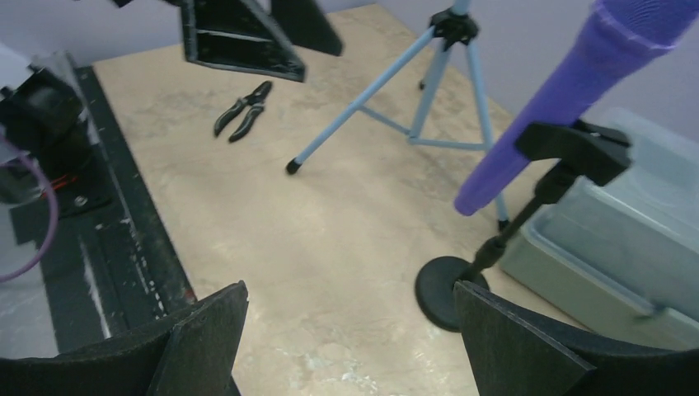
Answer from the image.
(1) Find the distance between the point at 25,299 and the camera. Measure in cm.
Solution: 42.8 cm
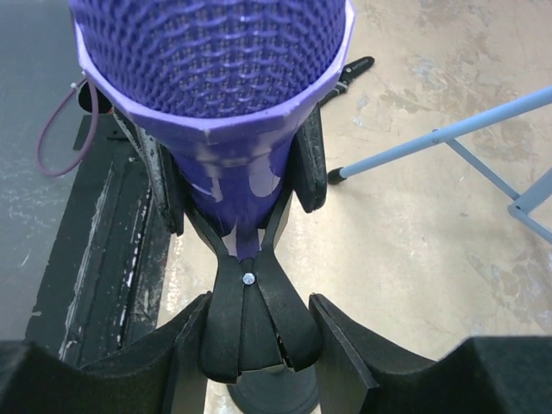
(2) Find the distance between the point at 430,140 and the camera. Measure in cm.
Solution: 37.5 cm
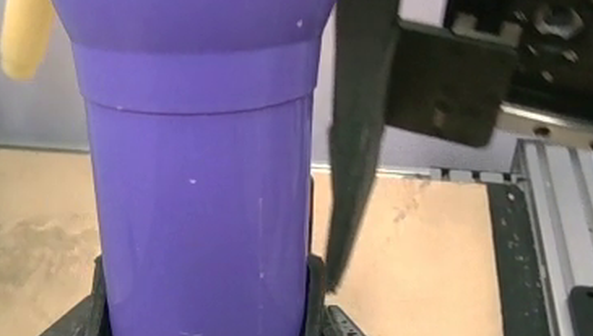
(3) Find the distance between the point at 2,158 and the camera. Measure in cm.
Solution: 70.6 cm
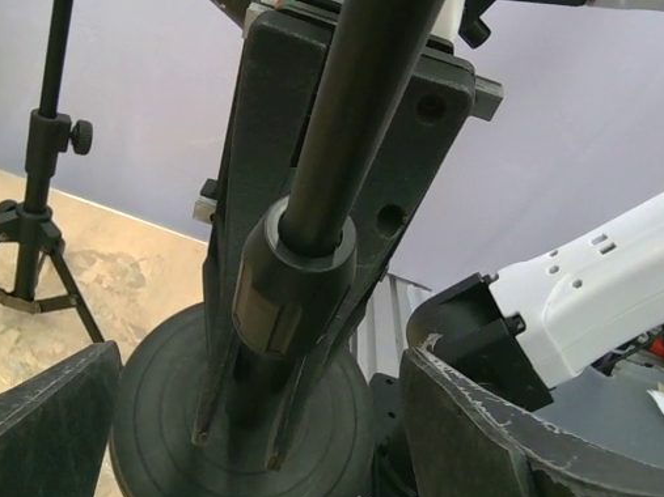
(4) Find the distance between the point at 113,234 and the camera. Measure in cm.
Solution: 53.9 cm
